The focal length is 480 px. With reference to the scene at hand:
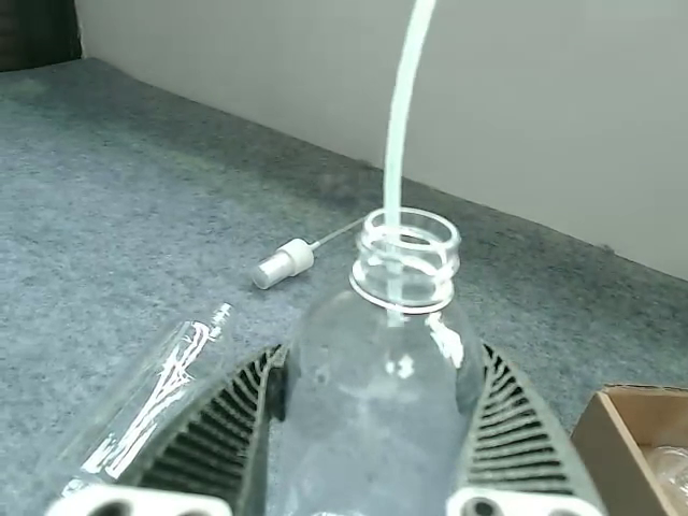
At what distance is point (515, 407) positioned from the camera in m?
0.10

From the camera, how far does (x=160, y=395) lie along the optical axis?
0.25 meters

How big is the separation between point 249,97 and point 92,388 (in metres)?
0.41

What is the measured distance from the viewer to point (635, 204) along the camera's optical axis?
408 millimetres

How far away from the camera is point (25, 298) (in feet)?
0.95

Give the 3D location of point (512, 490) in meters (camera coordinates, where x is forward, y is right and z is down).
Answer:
(0.078, 0.025, 0.037)

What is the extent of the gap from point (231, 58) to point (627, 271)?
46.1 centimetres

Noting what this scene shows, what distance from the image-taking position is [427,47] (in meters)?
0.44

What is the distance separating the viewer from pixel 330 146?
1.758ft

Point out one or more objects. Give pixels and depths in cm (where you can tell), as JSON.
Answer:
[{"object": "clear bottle", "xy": [393, 377]}, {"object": "pale wall", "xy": [538, 129], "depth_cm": 42.1}]

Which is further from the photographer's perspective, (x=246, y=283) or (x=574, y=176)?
(x=574, y=176)

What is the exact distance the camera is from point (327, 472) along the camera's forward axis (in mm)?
108

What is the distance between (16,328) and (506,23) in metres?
0.41

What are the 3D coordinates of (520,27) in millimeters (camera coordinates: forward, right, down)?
(393, 133, -187)

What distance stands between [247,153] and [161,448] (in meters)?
0.45

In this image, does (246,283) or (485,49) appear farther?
(485,49)

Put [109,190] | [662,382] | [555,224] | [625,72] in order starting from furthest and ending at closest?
1. [555,224]
2. [109,190]
3. [625,72]
4. [662,382]

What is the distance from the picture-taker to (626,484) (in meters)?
0.21
